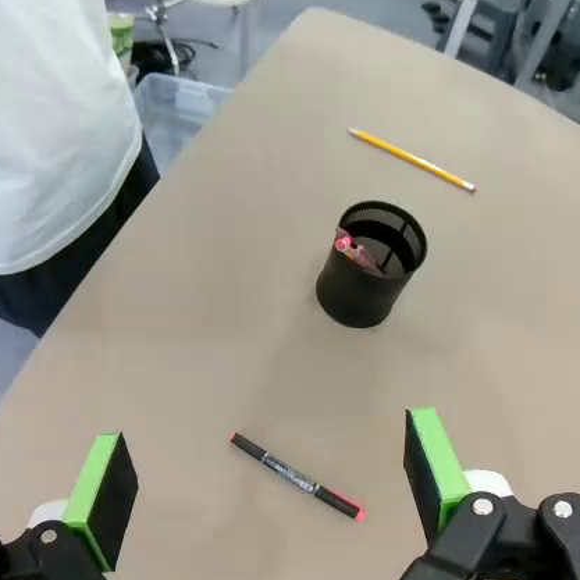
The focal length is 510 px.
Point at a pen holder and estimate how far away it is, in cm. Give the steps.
Location: (358, 296)
Edges: (331, 317), (401, 210)
Size in the image = √((401 - 331)² + (317 - 210)²) = 128 px
Physical size ≈ 12.5 cm
Distance = focal length · physical size / size in the image = 510 · 12.5 / 128 = 49.8 cm
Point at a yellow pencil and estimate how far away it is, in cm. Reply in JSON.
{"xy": [401, 153], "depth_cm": 61.8}
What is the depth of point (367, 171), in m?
0.604
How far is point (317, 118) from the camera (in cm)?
64.2
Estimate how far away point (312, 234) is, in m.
0.550
